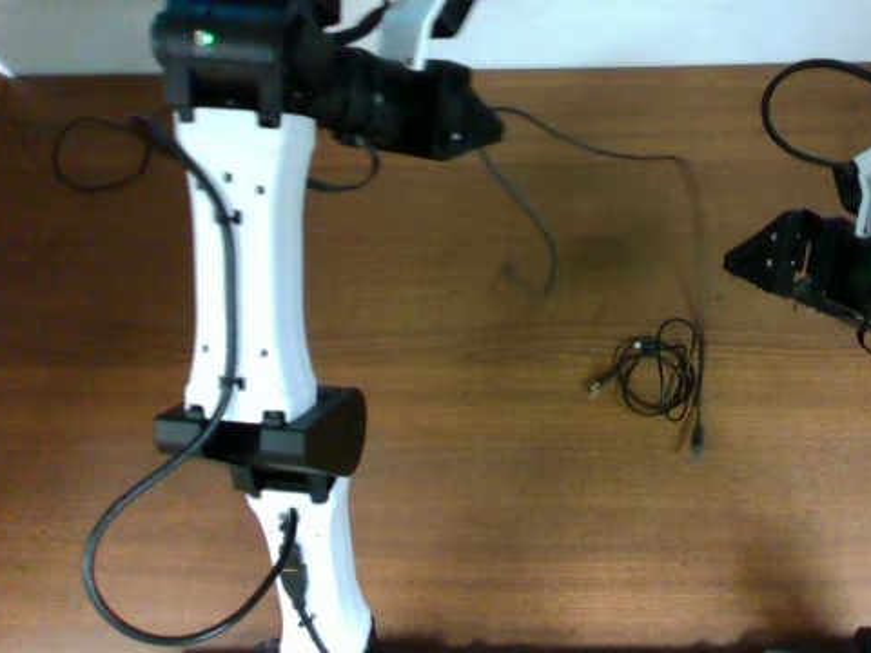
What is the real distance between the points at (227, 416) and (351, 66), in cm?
23.7
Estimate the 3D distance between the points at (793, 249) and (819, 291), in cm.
3.7
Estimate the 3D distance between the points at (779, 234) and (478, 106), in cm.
25.6
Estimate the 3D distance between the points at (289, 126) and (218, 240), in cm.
7.5
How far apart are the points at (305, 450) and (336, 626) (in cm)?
23.4
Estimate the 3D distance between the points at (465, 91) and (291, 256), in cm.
17.9
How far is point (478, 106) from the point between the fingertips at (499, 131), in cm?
3.8
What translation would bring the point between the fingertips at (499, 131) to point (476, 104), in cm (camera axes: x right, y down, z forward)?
-1.6, -1.2, -3.6
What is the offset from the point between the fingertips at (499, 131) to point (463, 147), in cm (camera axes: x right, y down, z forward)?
-2.5, 2.2, -4.0
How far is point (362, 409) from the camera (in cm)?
59.0
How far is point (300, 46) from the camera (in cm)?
44.9
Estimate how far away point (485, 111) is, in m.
0.646
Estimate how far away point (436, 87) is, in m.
0.568
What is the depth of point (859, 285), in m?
0.628
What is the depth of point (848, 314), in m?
0.658
